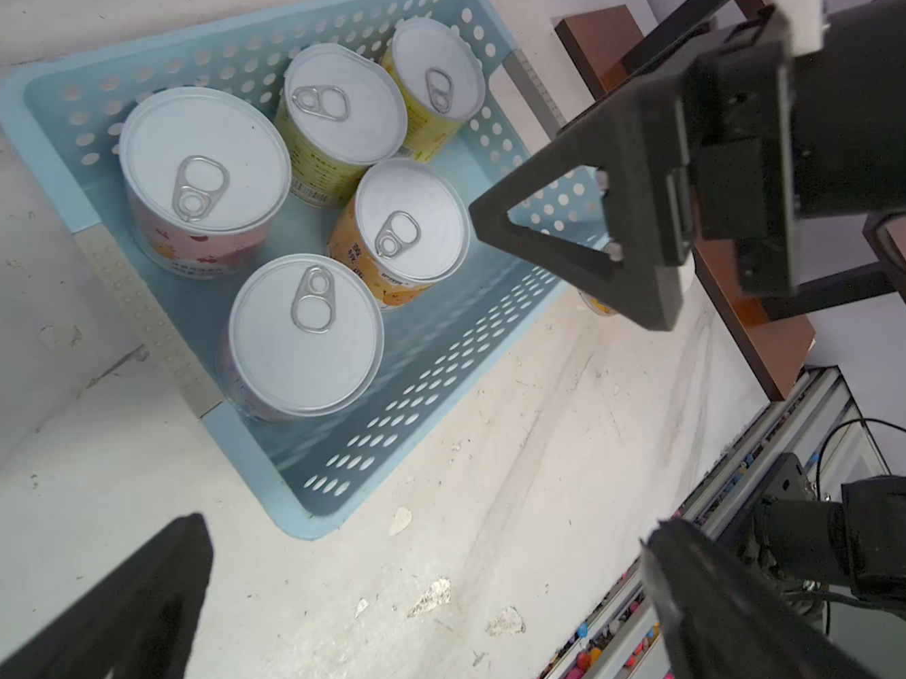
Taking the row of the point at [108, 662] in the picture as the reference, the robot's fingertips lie above it.
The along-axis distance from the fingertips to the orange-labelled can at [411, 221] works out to 19.7cm.
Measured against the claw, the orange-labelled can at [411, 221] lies left.
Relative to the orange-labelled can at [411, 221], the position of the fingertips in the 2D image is lower.
